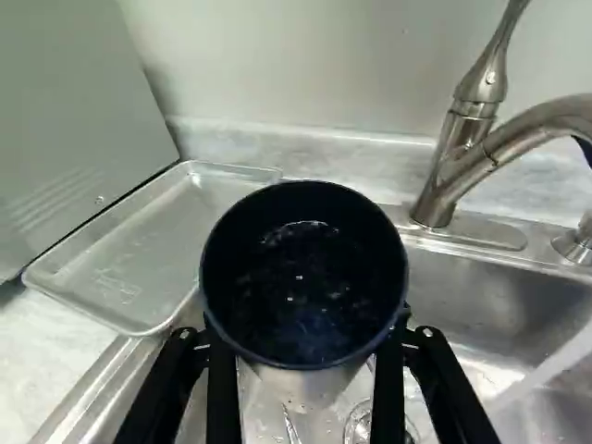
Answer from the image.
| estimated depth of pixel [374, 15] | 11.1 inches. |
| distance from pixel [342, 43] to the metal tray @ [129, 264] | 17.1 inches. |
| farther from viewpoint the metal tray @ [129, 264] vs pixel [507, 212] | Pixel [507, 212]. |
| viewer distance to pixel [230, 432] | 3.1 inches. |
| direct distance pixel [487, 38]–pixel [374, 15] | 5.7 inches. |
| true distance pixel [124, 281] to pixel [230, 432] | 11.5 inches. |
